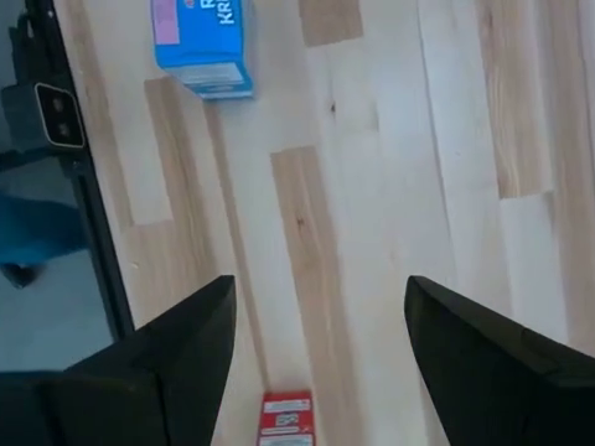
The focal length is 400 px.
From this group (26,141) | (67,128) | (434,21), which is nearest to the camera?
(26,141)

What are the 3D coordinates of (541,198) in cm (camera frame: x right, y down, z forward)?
(19.8, -2.0, 33.0)

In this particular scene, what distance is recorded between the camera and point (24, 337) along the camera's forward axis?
1061 millimetres

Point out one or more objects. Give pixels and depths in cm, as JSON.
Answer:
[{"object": "blue box", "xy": [201, 45], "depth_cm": 19.6}]

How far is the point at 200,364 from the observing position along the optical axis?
0.242 feet

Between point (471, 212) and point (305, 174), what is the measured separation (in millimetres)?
139

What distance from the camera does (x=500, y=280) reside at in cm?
33.8

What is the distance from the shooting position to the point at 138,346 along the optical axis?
0.214ft

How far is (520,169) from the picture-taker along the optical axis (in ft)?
1.07

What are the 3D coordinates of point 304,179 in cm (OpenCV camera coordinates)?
(0.5, -3.5, 32.5)

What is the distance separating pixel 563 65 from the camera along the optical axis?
1.040 ft

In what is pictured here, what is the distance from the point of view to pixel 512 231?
1.092 ft

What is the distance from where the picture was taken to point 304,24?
1.018ft

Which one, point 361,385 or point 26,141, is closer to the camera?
point 26,141

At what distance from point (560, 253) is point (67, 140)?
1.308ft

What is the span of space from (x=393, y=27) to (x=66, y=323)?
110.5 centimetres

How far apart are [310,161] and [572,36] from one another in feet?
0.73

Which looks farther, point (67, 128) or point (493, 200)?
point (493, 200)
